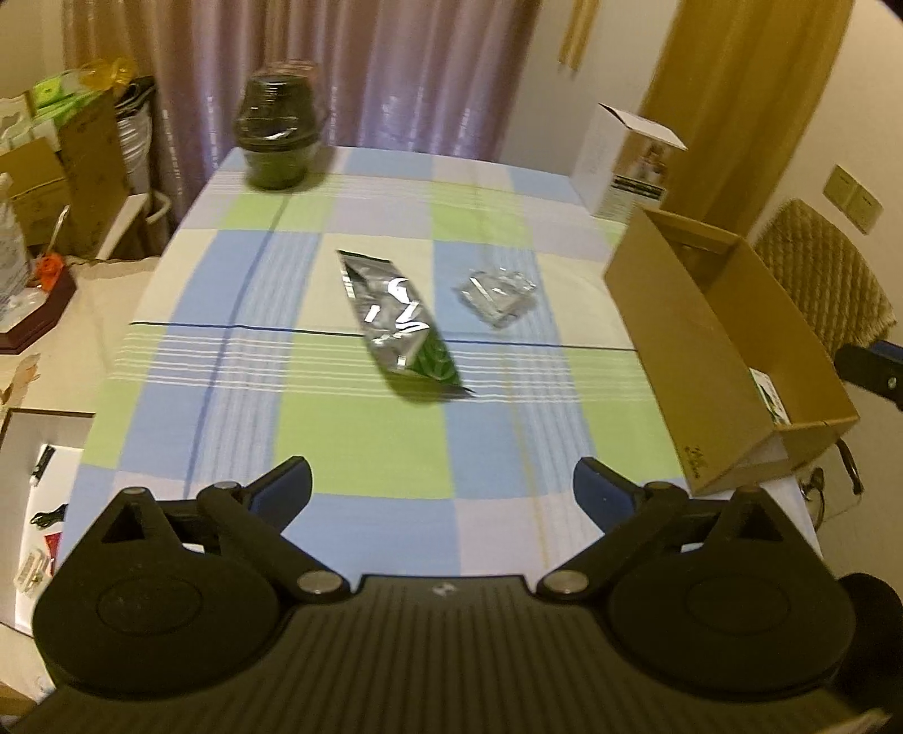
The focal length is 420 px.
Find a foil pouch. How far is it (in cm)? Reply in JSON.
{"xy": [402, 337], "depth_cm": 37.7}
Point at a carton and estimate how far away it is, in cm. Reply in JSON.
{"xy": [706, 314], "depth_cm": 35.7}
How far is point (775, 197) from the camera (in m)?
0.810
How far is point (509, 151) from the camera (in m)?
1.436
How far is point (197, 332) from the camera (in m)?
0.390
